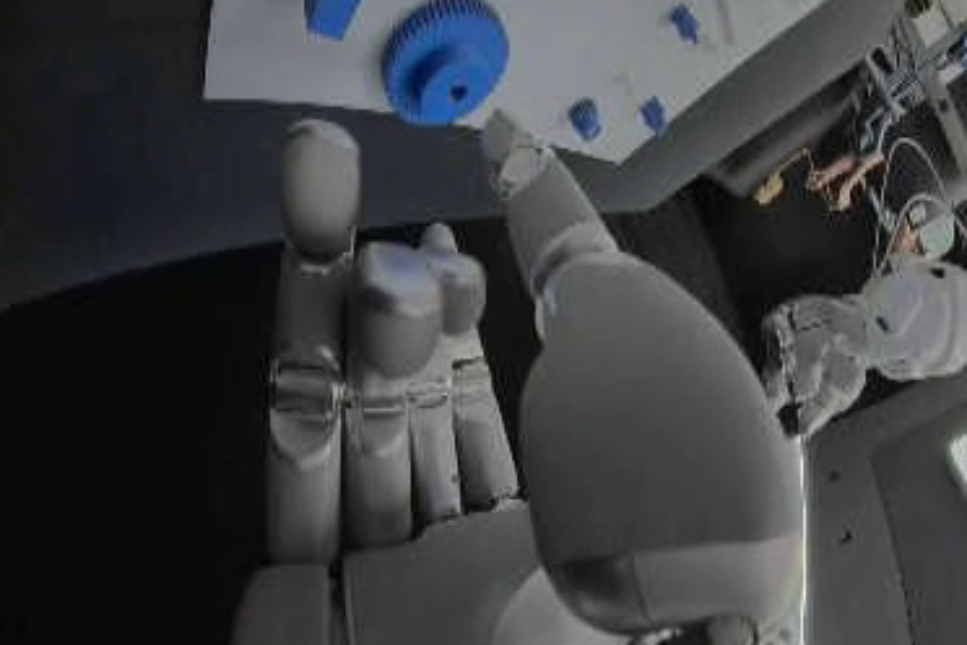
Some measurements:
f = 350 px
What's the minimum gripper opening that fits around the blue gear at pixel (445,58)?
[A] 2 inches
[B] 1 inch
[C] 4 inches
=> [A]
How far is the blue gear at pixel (445,58) from me, looking through this camera?
[A] 5 inches
[B] 10 inches
[C] 2 inches
=> [A]
